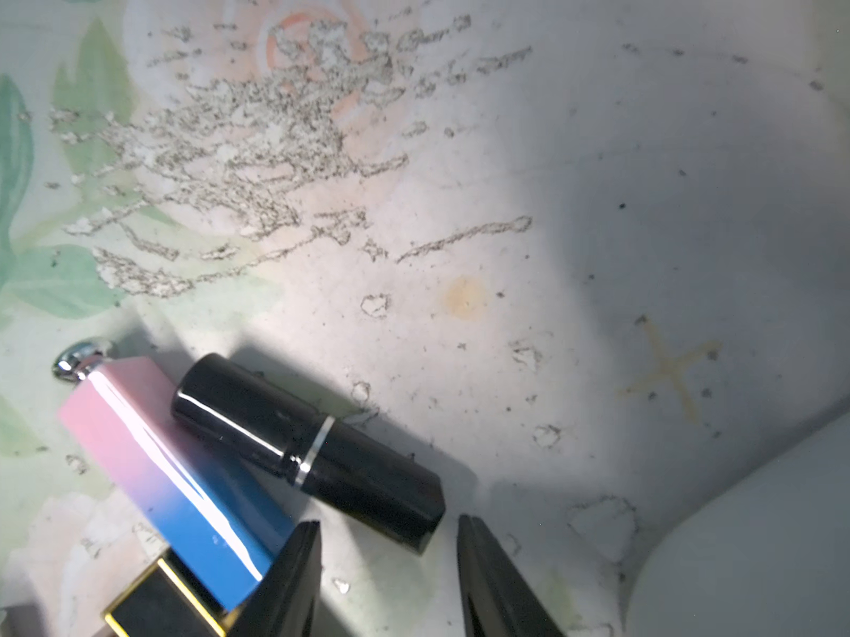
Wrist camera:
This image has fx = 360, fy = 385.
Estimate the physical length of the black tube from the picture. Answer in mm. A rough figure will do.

roughly 77 mm

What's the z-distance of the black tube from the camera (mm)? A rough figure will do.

roughly 96 mm

